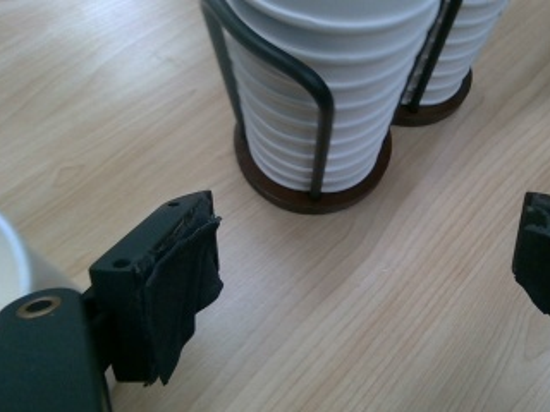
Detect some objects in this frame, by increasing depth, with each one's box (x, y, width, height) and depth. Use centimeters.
white paper cup stack: [227, 0, 213, 192]; 13.2 cm
white paper cup stack: [402, 0, 107, 106]; 21.1 cm

